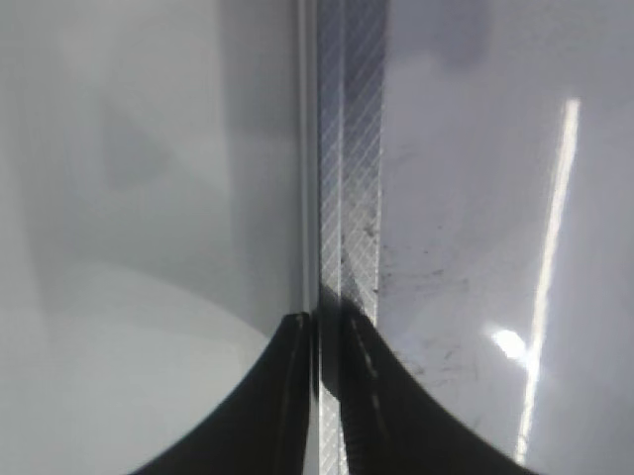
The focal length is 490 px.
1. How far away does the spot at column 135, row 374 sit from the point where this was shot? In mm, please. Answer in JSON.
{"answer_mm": 118}
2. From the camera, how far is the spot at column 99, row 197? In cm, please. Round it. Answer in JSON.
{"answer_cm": 10}
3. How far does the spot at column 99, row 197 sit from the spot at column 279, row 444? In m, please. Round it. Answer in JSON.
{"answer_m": 0.06}
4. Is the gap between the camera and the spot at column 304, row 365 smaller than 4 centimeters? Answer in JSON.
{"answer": false}
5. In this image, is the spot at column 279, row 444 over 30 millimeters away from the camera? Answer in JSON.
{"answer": true}
